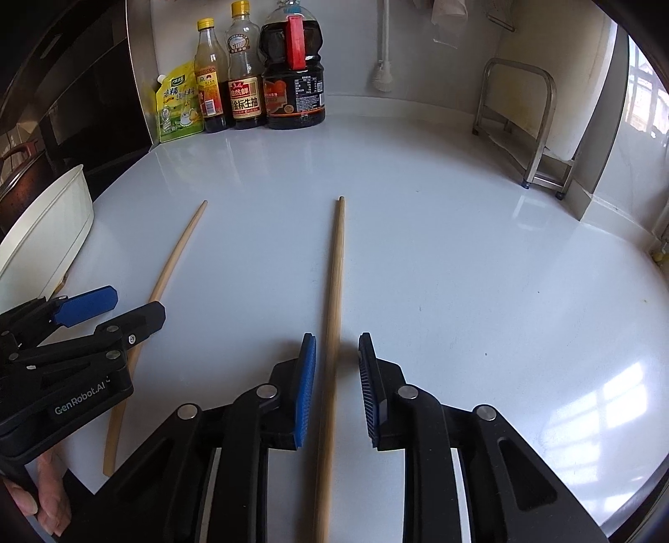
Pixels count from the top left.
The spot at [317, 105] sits 13 inches from the camera.
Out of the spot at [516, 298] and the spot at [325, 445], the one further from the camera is the spot at [516, 298].
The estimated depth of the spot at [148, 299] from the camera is 6 inches.
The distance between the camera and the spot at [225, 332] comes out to 5 inches.
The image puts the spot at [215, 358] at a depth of 5 inches.
